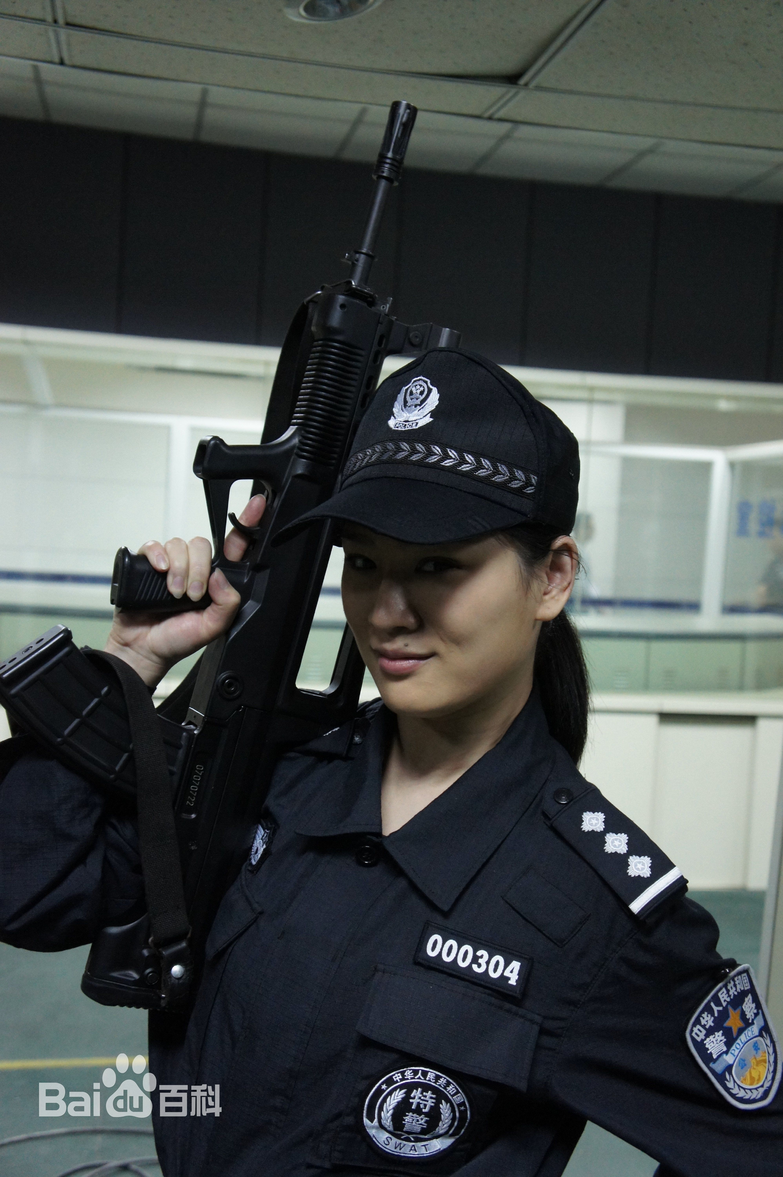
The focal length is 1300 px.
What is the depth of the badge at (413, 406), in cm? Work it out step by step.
Opposite edges: (413, 377), (413, 429)
Actual span ≈ 3.7 cm
Span in the image = 429 - 377 = 52 px
Distance = focal length * actual span / span in the image = 1300 * 3.7 / 52 = 92.5 cm
